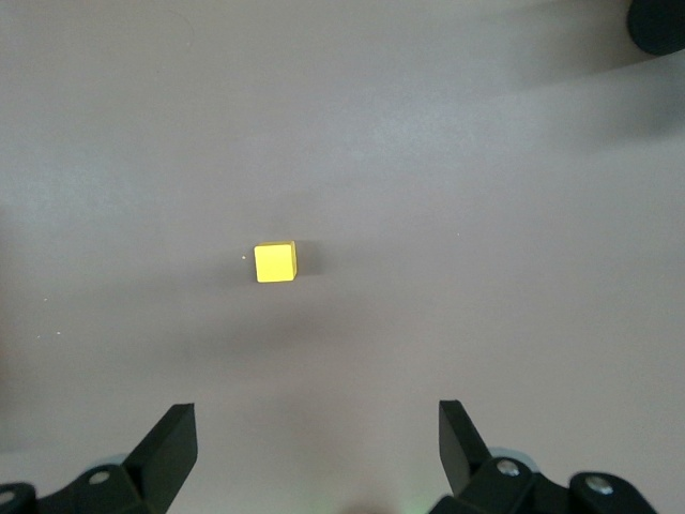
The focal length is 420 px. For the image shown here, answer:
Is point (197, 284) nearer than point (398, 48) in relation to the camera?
No

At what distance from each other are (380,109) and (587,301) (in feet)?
1.331

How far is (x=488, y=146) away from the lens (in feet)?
1.857

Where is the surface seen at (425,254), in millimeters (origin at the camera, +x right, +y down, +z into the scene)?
(115, -6, 596)

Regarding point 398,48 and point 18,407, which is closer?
point 398,48

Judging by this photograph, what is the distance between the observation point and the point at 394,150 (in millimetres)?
571

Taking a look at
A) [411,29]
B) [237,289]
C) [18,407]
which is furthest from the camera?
[18,407]

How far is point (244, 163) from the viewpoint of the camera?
0.581m

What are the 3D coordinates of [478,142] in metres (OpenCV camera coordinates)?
(0.183, -0.159, 0.566)

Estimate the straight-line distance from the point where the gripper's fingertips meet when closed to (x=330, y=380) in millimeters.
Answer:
489

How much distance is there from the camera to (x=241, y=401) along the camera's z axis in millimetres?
646

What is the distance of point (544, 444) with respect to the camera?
0.643 metres

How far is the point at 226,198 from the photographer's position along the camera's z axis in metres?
0.591

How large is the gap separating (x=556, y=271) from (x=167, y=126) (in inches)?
23.16

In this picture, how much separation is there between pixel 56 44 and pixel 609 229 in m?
0.808

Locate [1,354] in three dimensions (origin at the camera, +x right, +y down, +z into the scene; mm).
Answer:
(-539, 151, 644)

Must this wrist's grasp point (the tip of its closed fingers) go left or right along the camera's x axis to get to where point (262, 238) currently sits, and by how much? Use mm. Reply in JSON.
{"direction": "left", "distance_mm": 108}

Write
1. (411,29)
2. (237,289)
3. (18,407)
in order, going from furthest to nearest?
(18,407) → (237,289) → (411,29)

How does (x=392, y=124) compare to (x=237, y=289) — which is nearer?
(x=392, y=124)

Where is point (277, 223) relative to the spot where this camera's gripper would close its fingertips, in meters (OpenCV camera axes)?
(-0.086, -0.111, 0.431)

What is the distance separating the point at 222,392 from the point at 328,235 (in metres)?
0.299

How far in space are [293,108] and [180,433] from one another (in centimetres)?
50.4

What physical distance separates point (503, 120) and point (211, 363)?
21.75 inches

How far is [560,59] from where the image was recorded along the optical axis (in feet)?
1.782

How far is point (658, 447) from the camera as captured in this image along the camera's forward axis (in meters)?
0.637

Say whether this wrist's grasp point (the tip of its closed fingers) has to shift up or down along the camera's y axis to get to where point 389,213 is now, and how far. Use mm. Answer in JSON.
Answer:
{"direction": "up", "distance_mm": 123}

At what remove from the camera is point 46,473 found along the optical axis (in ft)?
2.230
